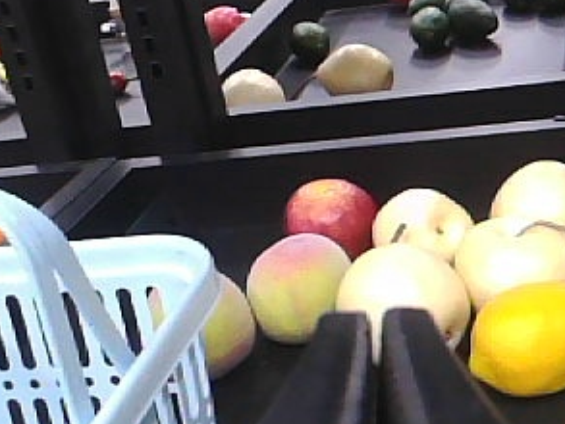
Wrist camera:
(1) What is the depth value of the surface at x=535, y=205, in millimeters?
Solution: Approx. 668 mm.
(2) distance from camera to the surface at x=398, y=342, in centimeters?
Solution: Approx. 11 cm.
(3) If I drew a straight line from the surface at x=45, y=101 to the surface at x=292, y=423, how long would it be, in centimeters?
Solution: Approx. 88 cm.
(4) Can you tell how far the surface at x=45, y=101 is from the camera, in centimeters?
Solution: Approx. 93 cm.
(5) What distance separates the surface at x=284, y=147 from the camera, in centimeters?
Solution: Approx. 86 cm.
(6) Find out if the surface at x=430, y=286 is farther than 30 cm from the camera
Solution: Yes.
